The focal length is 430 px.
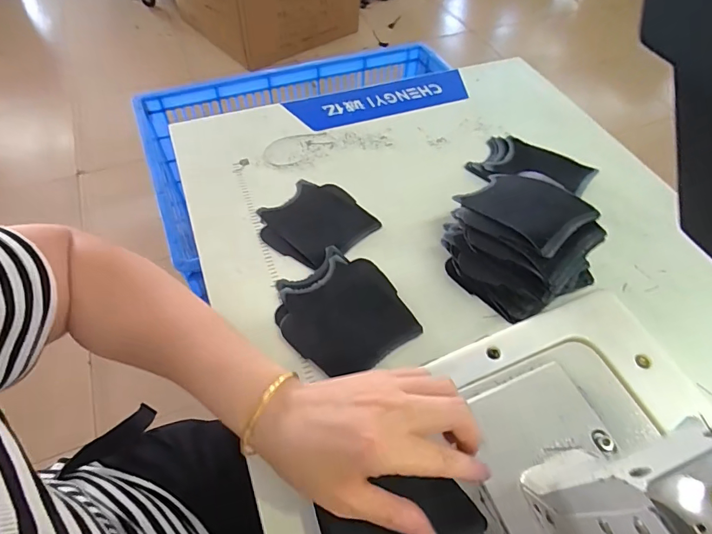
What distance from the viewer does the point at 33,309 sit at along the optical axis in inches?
10.65

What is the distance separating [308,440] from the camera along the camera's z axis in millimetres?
252

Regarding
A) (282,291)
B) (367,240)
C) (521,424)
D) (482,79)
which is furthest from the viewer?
(482,79)

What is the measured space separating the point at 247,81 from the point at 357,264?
655 millimetres

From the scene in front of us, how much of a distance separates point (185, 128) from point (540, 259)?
450 mm

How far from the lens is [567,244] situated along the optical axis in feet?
1.203

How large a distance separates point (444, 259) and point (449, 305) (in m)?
0.057

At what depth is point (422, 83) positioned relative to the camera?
2.081ft

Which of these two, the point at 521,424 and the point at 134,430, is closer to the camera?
the point at 521,424

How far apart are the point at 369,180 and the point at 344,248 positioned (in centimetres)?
10.8

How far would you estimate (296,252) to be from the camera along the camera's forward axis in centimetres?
43.6

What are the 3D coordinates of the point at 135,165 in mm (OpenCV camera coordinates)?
(-828, -381, 1610)

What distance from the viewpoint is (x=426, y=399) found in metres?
0.263

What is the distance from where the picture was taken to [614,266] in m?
0.440

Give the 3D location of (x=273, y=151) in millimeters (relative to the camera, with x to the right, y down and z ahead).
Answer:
(-101, -142, 525)

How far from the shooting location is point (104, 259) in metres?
0.325

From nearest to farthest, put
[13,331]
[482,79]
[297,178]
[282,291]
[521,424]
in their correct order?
[13,331]
[521,424]
[282,291]
[297,178]
[482,79]

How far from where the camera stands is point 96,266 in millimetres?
324

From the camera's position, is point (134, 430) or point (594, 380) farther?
point (134, 430)

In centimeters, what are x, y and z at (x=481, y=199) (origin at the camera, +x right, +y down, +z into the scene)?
(12.1, -6.6, 41.5)

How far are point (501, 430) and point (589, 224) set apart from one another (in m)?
0.202

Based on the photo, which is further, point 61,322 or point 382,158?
point 382,158

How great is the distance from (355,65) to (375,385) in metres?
0.901
